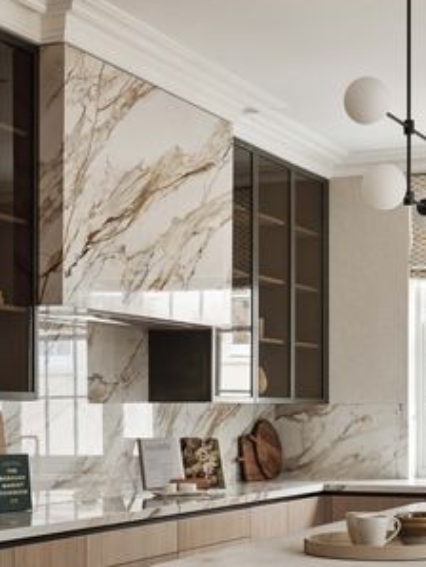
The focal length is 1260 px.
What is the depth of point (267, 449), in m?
7.453
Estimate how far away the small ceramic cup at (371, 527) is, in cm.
351.6
